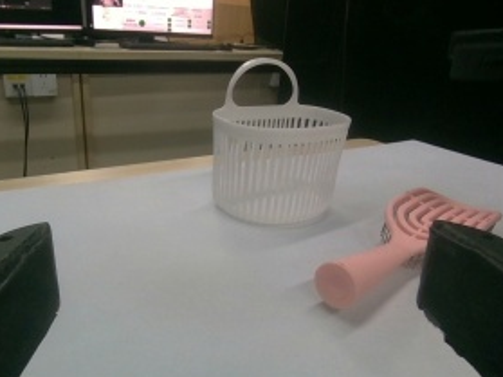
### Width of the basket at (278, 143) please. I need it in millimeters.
approximately 118 millimeters

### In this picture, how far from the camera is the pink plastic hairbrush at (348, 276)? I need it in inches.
approximately 9.4 inches

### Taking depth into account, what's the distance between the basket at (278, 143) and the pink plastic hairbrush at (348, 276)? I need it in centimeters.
approximately 13.2 centimeters

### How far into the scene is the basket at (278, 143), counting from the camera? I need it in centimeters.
approximately 32.6 centimeters

